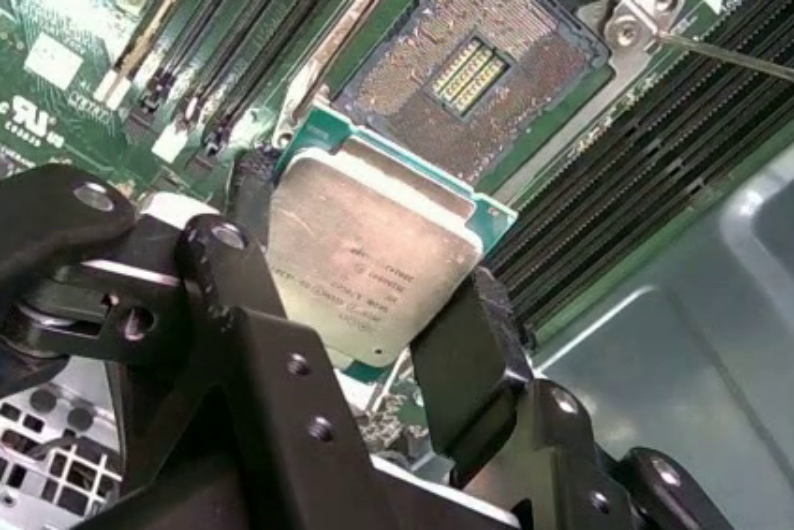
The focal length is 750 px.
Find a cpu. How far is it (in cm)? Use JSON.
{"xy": [373, 263], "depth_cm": 14.8}
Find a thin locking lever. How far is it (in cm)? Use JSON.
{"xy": [779, 70], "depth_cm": 16.2}
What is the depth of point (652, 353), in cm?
22.5
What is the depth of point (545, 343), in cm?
26.1
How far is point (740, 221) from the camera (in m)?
0.225
